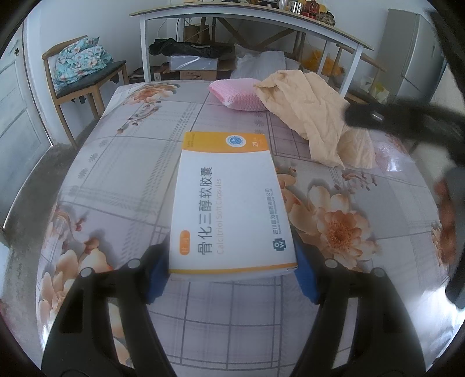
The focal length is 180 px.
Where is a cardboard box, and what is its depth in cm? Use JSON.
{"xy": [231, 229], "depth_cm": 9.6}
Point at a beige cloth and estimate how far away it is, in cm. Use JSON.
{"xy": [302, 100], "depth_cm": 15.6}
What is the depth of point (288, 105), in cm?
17.4
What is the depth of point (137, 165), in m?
0.16
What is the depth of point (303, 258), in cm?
8.0
